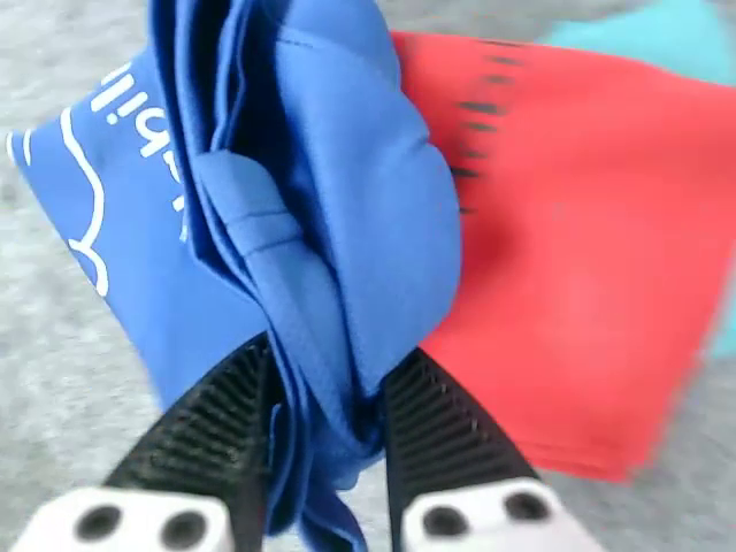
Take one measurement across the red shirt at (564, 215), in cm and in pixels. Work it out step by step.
Physical size ≈ 15.0 cm
Opposite edges: (564, 50), (564, 472)
Size in the image = 472 - 50 = 422 px
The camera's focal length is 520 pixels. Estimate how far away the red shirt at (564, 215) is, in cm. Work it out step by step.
Depth = focal length × physical size / size in the image = 520 × 15.0 / 422 = 18.5 cm
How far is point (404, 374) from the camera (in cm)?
11.4
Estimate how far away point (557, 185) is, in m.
0.17
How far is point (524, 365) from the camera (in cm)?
19.0
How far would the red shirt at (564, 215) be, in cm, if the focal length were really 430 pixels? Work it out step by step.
Depth = focal length × physical size / size in the image = 430 × 15.0 / 422 = 15.3 cm
